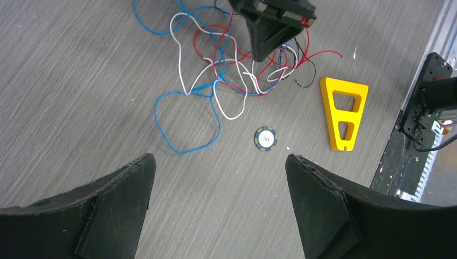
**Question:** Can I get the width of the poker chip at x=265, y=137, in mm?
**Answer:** 39 millimetres

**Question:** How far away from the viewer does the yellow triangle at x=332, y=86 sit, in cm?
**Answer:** 40.6 centimetres

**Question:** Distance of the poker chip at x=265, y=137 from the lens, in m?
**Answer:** 0.378 metres

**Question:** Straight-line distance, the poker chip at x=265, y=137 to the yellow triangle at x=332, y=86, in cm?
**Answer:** 15.3 centimetres

